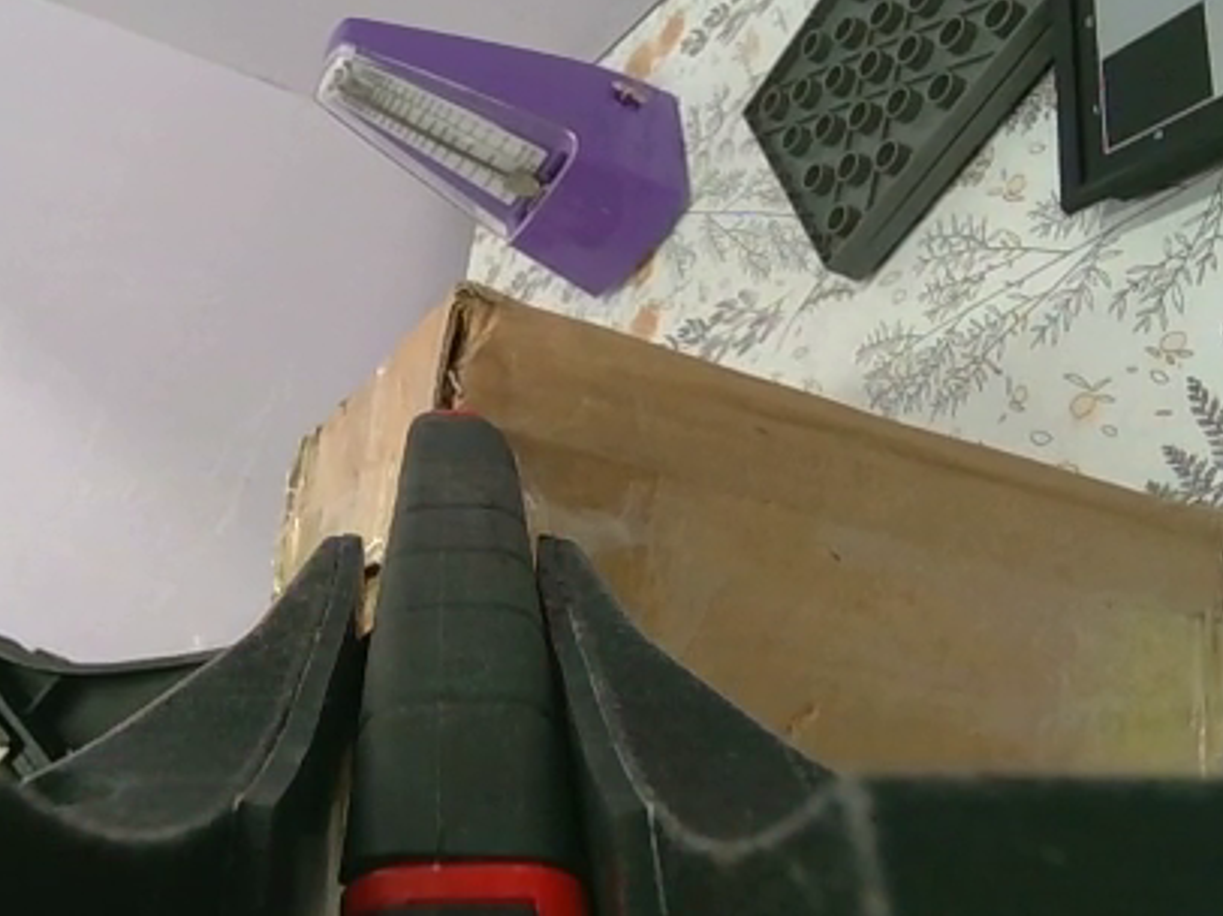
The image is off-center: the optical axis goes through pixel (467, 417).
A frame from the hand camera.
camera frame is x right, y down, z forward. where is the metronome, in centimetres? (5.3, -14.3, 64.8)
